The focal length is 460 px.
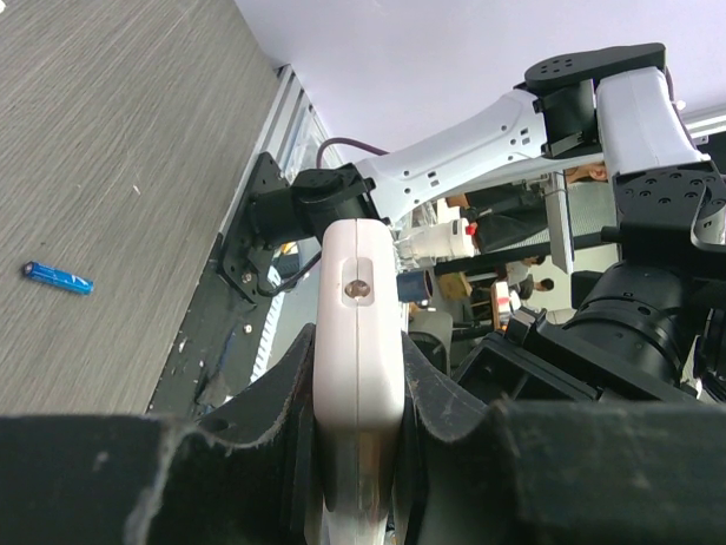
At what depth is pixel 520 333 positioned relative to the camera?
0.196 meters

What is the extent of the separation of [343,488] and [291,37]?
705mm

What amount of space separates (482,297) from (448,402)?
4.697m

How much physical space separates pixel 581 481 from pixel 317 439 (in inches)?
2.63

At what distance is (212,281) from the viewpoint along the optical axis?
0.457 metres

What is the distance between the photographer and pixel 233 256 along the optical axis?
1.584ft

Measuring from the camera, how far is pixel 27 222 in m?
0.298

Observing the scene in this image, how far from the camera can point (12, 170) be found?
0.295 metres

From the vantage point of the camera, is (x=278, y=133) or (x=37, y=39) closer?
(x=37, y=39)

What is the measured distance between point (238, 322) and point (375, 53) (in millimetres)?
457

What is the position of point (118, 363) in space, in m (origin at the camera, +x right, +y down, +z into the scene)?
(-0.181, 0.068, 0.341)

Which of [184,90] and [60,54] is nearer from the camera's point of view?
[60,54]

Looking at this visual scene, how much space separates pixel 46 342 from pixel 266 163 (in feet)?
1.149

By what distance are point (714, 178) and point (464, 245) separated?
0.781m

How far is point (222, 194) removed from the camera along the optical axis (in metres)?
0.501

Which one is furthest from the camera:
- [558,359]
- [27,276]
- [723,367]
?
[27,276]

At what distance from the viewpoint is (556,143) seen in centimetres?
47.8

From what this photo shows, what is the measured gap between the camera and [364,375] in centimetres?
8.3

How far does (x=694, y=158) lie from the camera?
299 mm

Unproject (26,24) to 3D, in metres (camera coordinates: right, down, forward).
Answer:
(-0.235, -0.173, 0.323)

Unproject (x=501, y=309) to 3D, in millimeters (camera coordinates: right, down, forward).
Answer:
(947, 254, 3151)

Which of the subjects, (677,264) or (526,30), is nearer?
(677,264)

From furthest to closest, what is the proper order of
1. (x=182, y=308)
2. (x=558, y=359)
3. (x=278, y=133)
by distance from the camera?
1. (x=278, y=133)
2. (x=182, y=308)
3. (x=558, y=359)
